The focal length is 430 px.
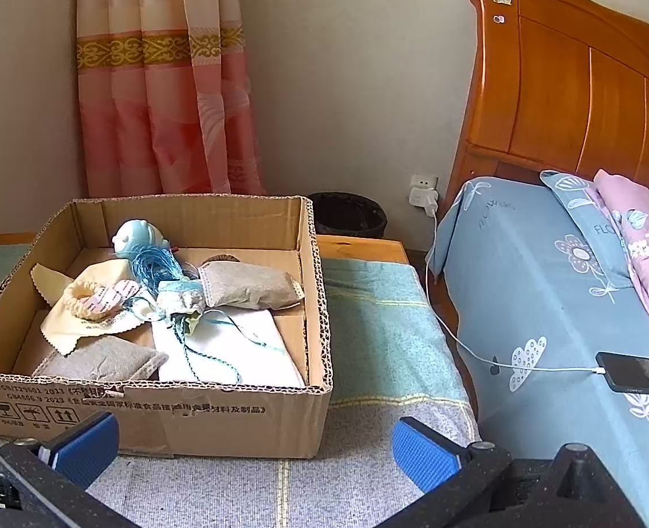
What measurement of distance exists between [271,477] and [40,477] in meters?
0.220

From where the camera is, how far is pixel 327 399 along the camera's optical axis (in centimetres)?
22.7

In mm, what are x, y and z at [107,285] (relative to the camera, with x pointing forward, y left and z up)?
(348, 193, -16)

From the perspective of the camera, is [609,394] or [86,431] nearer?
[86,431]

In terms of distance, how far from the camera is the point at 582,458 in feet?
0.252

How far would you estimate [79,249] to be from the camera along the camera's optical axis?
1.340 ft

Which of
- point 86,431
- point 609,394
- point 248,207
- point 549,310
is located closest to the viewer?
point 86,431

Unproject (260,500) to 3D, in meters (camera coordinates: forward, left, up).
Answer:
(0.240, 0.037, -0.150)

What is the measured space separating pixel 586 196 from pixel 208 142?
90.4 cm

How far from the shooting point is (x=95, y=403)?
211 mm

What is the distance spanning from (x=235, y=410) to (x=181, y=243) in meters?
0.255

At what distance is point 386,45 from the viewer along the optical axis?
42.34 inches

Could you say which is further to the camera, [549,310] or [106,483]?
[549,310]

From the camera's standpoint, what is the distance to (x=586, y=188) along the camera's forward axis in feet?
3.111

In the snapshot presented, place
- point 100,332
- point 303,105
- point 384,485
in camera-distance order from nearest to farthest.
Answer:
point 384,485
point 100,332
point 303,105

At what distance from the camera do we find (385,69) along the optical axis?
1.115 metres

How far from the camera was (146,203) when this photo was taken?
0.404 m

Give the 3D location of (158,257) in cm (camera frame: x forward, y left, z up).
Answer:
(37.6, 15.3, 0.8)

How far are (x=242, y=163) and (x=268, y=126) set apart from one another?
25.5 cm

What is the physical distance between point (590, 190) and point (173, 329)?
3.464 ft

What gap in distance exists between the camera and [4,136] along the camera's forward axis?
1.601 ft

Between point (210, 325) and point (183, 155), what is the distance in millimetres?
597

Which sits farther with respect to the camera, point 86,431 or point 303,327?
point 303,327
